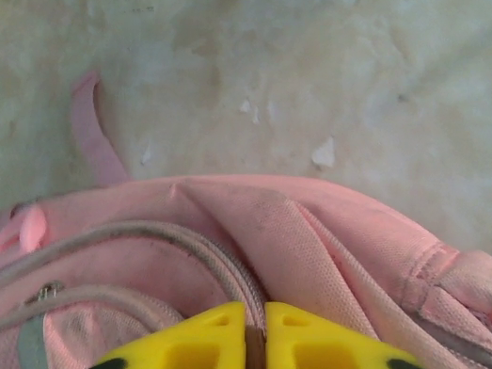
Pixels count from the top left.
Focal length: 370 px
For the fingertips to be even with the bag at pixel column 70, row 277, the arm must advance 2.2 inches.
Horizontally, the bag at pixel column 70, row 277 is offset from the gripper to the left.
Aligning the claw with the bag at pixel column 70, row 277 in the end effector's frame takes 3.1 inches to the left and 1.3 inches down.
